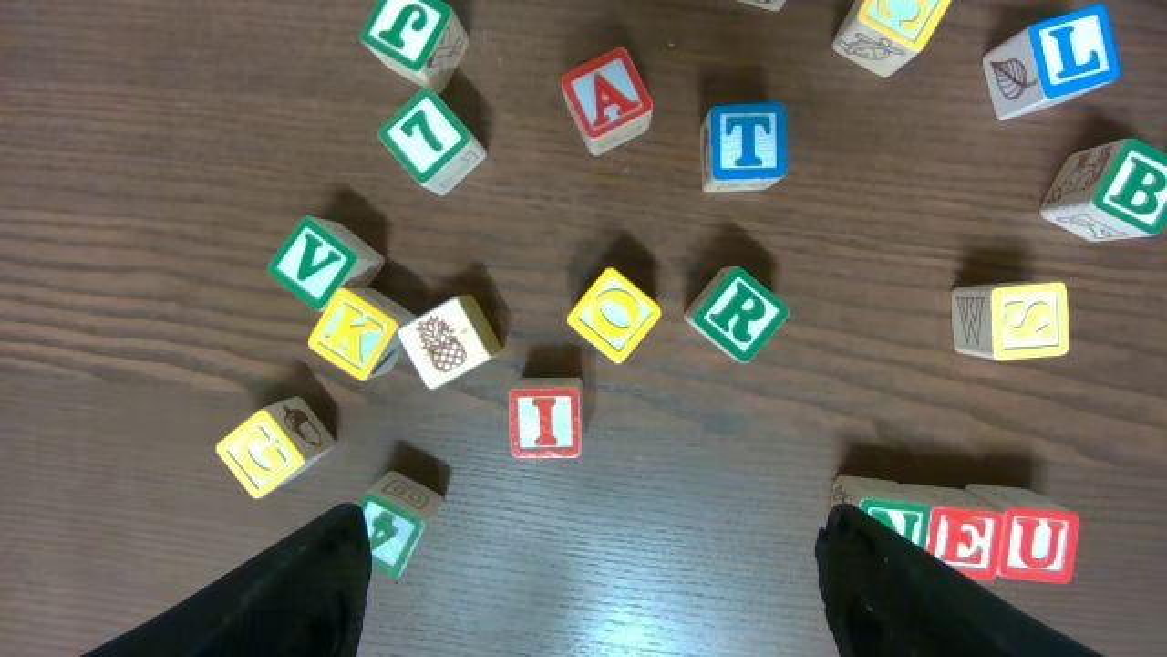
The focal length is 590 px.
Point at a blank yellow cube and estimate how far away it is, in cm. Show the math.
Position in the image: (1011, 318)
Edges: (1009, 284), (1012, 357)
Size in pixels = √((1012 - 1009)² + (357 - 284)²) = 73 px
Actual size ≈ 3.0 cm
Depth = focal length × actual size / size in pixels = 590 × 3.0 / 73 = 24.2 cm
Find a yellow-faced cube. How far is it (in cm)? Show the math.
Position in the image: (613, 318)
Edges: (586, 292), (642, 338)
Size in pixels = √((642 - 586)² + (338 - 292)²) = 72 px
Actual size ≈ 3.0 cm
Depth = focal length × actual size / size in pixels = 590 × 3.0 / 72 = 24.6 cm
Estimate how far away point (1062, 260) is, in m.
0.265
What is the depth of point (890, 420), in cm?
27.4
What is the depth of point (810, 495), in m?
0.278
